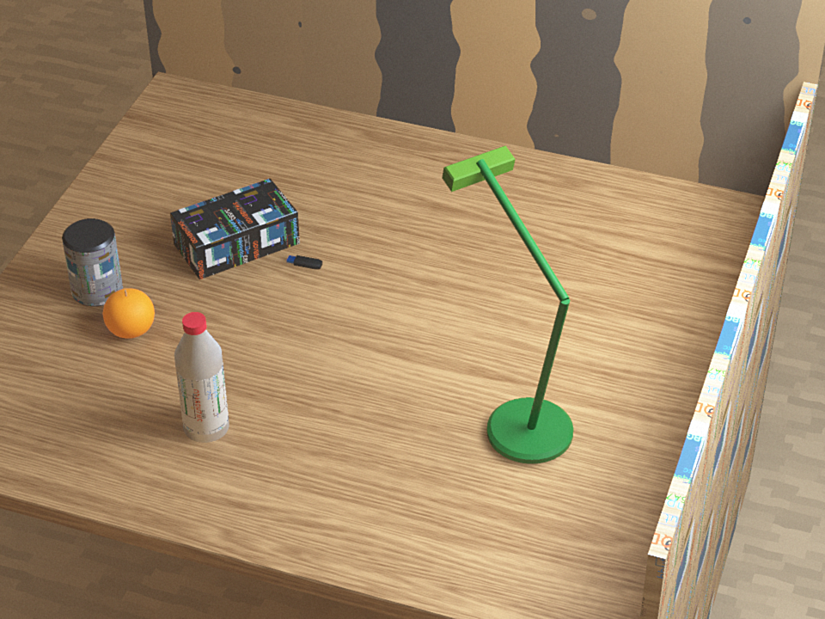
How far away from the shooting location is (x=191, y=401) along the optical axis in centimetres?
240.0

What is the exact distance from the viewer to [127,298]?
8.406 feet

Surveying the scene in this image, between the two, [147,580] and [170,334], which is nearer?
[170,334]

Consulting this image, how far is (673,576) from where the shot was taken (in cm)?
216.0

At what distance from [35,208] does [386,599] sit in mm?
1841

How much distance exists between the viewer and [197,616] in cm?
304.5

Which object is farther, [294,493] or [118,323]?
[118,323]

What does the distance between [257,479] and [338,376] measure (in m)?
0.21

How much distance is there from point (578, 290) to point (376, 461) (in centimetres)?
44.2

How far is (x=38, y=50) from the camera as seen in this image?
13.979ft

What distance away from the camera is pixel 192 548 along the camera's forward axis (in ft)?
7.60

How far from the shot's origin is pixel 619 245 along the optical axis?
274.2 cm

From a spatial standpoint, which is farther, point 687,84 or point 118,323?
point 687,84

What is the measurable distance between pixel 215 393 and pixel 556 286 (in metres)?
0.48

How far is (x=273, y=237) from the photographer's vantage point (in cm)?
271.3

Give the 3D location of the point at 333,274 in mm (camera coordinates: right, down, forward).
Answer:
(-116, -51, 2697)

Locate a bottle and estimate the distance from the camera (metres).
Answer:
(201, 382), 2.373 metres

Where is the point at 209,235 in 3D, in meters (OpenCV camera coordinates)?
(-0.294, -0.108, 2.667)

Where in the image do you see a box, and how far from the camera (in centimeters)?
(235, 228), 267.8 centimeters
